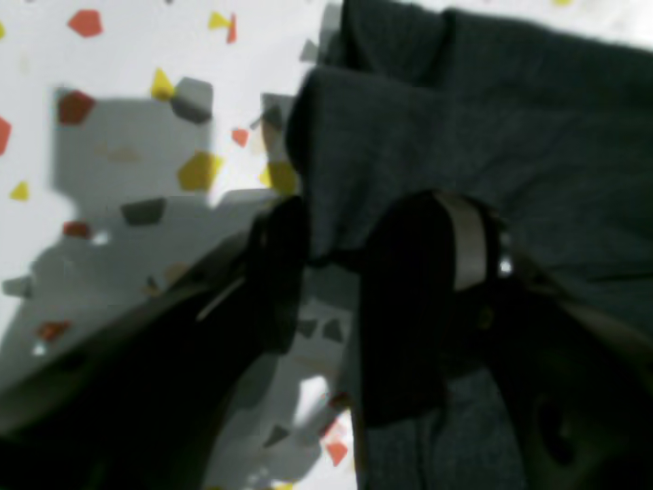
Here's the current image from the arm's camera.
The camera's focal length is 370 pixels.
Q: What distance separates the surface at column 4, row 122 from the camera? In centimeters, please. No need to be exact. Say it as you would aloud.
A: twelve centimetres
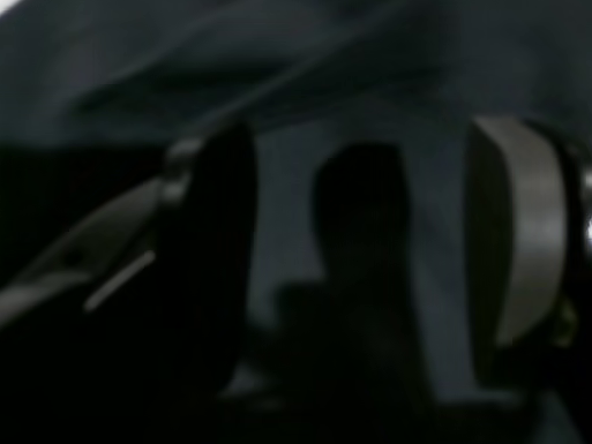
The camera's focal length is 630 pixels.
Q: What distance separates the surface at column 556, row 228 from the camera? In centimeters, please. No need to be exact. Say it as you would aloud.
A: eight centimetres
